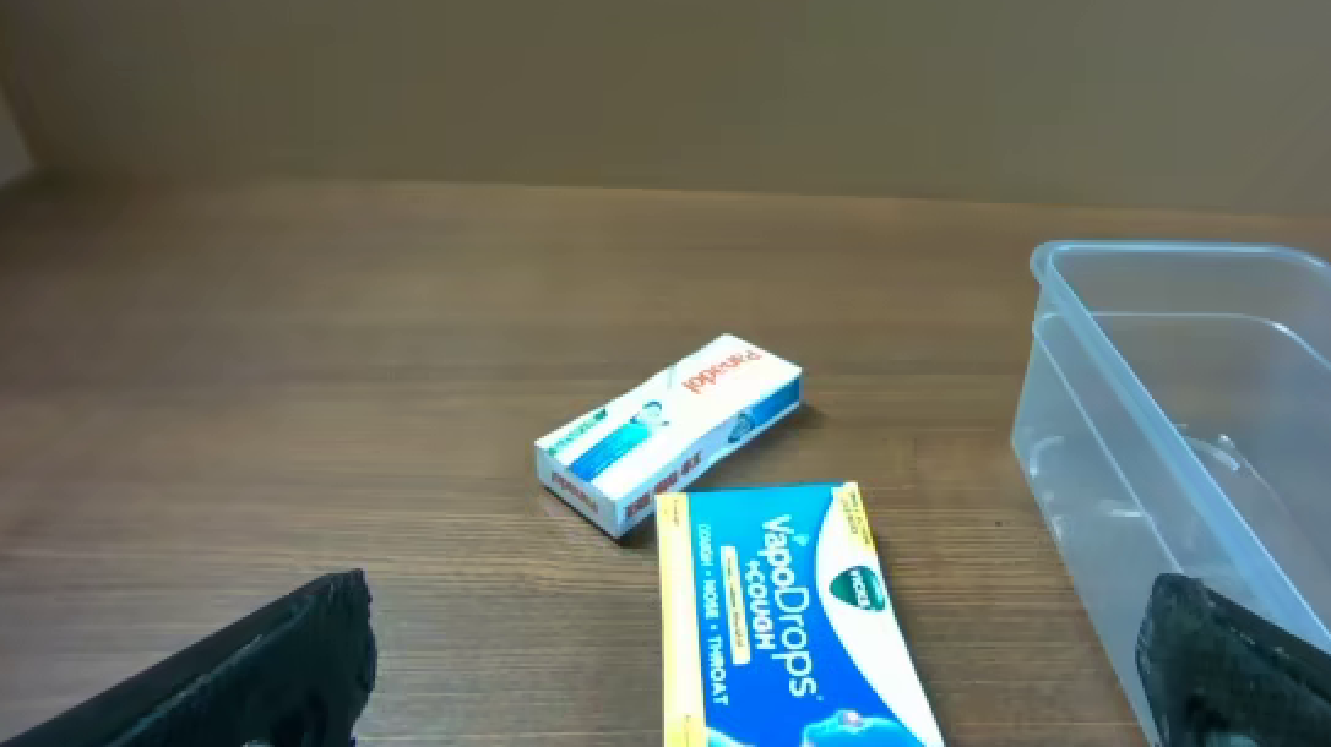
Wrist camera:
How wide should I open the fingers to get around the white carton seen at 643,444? 4.6 centimetres, roughly.
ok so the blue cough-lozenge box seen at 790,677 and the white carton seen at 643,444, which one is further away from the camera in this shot It's the white carton.
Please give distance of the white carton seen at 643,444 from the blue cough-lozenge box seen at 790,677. Best guess: 12.0 centimetres.
